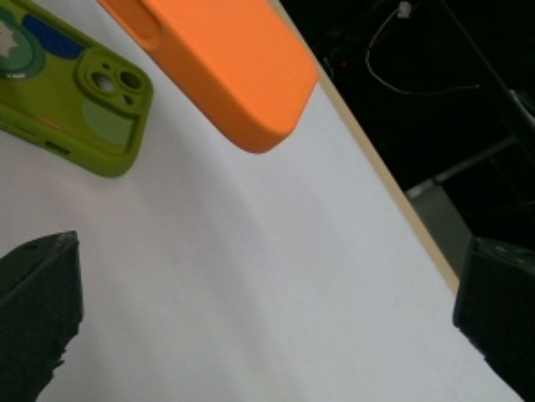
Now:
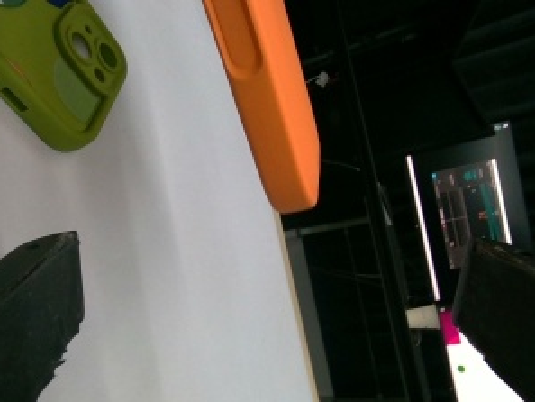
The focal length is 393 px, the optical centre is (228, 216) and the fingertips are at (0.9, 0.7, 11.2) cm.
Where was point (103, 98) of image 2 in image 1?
[136, 118]
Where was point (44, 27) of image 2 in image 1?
[65, 81]
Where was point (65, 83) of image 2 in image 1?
[97, 119]
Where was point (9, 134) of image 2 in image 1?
[65, 178]
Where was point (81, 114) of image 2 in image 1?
[119, 139]
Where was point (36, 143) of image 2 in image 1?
[90, 177]
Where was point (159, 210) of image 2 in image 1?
[230, 199]
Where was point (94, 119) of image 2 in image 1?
[132, 139]
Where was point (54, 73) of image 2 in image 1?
[84, 113]
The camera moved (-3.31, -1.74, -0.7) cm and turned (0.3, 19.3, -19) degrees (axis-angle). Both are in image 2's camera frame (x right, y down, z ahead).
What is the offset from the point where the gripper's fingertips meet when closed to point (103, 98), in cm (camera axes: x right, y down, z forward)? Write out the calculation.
Same point in image 1: (136, 118)
Lens distortion: small
Corrected for the turn = (136, 118) rotated by (-0.3, -19.3, 19) degrees = (26, 56)
Parallax in x = 26 - 103 = -77 px
Pixels from centre = 26 - 228 = -202 px
Depth = (focal length * move right - pixels from centre * move ahead) / parallax = (393 * (-3.31) - (-202) * (-0.7)) / (-77) = (-1300.83 - 141.4) / (-77) = -1442.23 / (-77) = 18.7 cm
Right of the camera = (x - centre x) * depth / focal length = (103 - 228) * 18.7 / 393 = -5.9 cm
Down from the camera = (y - centre y) * depth / focal length = (98 - 216) * 18.7 / 393 = -5.6 cm
Offset = (right, down, depth) - fingertips = (-5.9, -5.6, 18.7) - (0.9, 0.7, 11.2) = (-6.8, -6.3, 7.5) cm
Would closing now pinch that exact spot? no
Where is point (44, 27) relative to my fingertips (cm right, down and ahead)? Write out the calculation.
Same point in image 1: (65, 81)
Lens distortion: small
Corrected for the turn = (65, 81) rotated by (-0.3, -19.3, 19) degrees = (-49, -24)
Parallax in x = -49 - 44 = -93 px
Pixels from centre = -49 - 228 = -277 px
Depth = (focal length * move right - pixels from centre * move ahead) / parallax = (393 * (-3.31) - (-277) * (-0.7)) / (-93) = (-1300.83 - 193.9) / (-93) = -1494.73 / (-93) = 16.1 cm
Right of the camera = (x - centre x) * depth / focal length = (44 - 228) * 16.1 / 393 = -7.5 cm
Down from the camera = (y - centre y) * depth / focal length = (27 - 216) * 16.1 / 393 = -7.7 cm
Offset = (right, down, depth) - fingertips = (-7.5, -7.7, 16.1) - (0.9, 0.7, 11.2) = (-8.4, -8.4, 4.9) cm
Would closing now pinch that exact spot? no
